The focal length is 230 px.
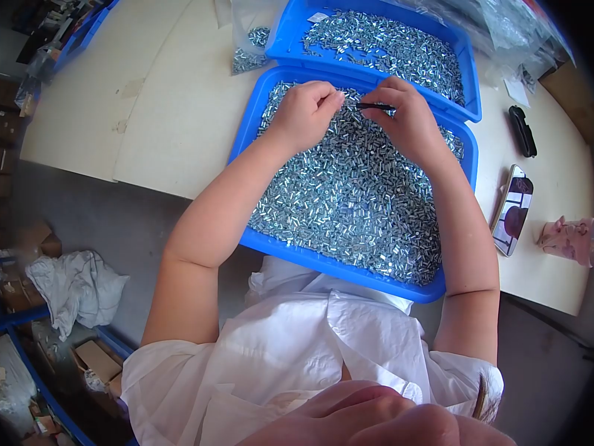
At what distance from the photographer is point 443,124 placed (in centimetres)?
29.7

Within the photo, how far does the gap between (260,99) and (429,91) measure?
0.938ft

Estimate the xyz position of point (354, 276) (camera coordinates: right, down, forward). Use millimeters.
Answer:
(86, 77, 322)

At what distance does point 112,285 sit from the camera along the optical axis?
48.64 inches

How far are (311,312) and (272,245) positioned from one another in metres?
0.120

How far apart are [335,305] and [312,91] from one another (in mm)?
262

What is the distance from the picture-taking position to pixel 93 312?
1.095m

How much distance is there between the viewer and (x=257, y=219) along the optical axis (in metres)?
0.351

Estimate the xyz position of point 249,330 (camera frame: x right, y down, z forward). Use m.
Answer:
(-0.046, 0.109, 0.210)

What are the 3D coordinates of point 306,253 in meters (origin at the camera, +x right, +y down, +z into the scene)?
(0.015, 0.046, 0.340)

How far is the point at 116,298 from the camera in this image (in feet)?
4.086

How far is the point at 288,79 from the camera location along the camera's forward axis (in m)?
0.332

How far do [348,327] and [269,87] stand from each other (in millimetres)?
371

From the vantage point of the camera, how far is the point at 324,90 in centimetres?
23.9

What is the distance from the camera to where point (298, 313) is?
0.260 meters

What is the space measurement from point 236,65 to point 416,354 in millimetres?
509

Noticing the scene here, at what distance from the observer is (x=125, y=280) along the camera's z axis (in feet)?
4.217

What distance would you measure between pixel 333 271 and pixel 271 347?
0.154m
